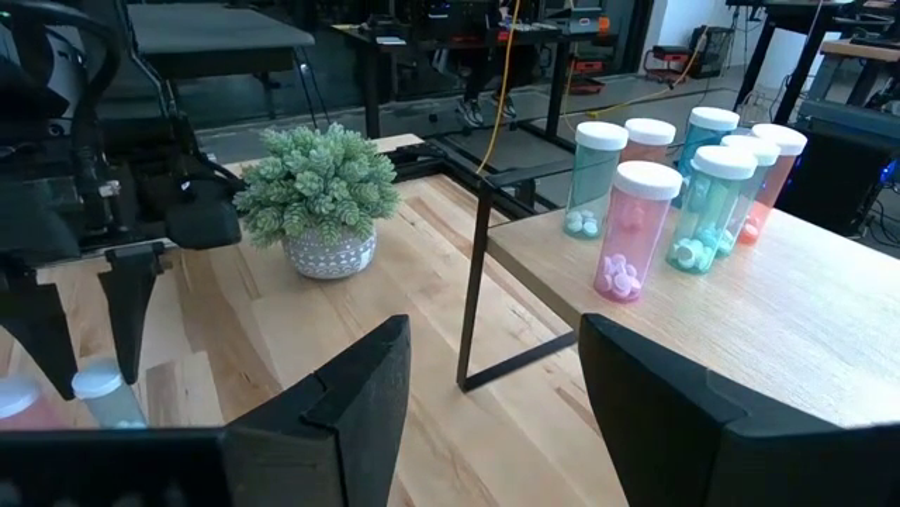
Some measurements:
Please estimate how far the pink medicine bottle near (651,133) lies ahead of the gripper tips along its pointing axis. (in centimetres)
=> 15.6 cm
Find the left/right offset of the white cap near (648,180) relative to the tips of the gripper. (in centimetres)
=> right by 6.4 cm
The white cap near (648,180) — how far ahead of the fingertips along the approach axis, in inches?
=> 3.3 in
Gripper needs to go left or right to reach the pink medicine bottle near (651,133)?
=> right
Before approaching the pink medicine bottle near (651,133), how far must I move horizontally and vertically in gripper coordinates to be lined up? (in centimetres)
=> right by 9.2 cm, up by 3.1 cm
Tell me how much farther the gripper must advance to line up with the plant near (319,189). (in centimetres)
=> 28.8 cm
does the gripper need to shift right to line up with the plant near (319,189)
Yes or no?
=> no
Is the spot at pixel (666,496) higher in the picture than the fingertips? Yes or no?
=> no
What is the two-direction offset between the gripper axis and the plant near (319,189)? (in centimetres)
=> left by 13.0 cm, down by 3.0 cm
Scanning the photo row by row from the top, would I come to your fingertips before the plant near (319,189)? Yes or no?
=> no
